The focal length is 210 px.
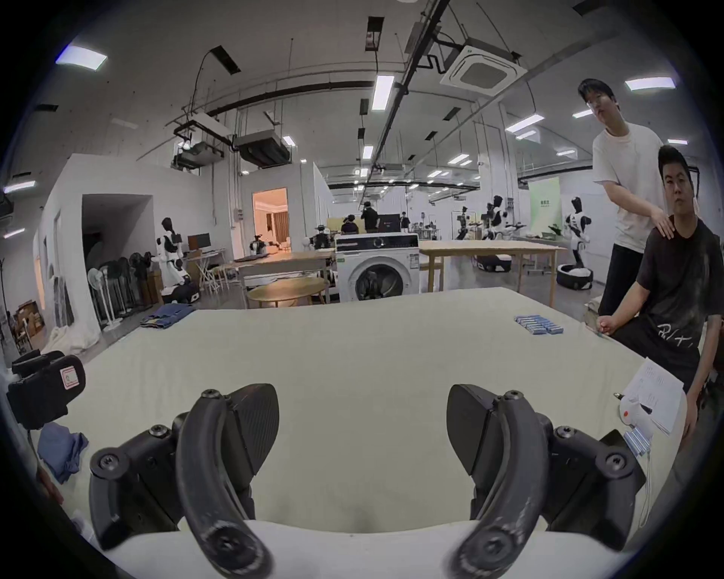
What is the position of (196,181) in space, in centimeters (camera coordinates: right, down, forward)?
(-452.8, -296.1, 421.2)

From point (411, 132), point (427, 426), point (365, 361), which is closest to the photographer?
point (427, 426)

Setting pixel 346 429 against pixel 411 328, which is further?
pixel 411 328

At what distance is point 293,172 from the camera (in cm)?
551.6

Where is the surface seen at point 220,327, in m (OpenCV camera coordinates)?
(-0.576, 0.155, 0.743)

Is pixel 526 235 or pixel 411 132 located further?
pixel 411 132

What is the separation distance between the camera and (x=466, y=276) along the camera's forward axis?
152.99 inches

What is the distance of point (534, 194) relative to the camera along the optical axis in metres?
3.600

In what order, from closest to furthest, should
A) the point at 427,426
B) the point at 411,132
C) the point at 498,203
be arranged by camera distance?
1. the point at 427,426
2. the point at 498,203
3. the point at 411,132

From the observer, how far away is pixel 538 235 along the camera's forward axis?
355.1 centimetres

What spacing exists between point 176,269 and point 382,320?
3788mm

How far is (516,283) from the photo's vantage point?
3064mm

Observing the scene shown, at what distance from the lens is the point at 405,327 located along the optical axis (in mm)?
695

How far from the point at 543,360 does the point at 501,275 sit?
393.9cm

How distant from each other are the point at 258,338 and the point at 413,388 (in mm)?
522

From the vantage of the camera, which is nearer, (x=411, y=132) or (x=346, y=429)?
(x=346, y=429)

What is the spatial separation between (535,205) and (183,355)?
591.3 cm

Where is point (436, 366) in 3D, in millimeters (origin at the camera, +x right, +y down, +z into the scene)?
(177, 184, 473)

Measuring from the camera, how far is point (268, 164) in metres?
5.120

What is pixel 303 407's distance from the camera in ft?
1.211

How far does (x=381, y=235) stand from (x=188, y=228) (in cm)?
539.1

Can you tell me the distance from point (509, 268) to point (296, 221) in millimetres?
5576

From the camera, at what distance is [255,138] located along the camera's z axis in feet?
12.592
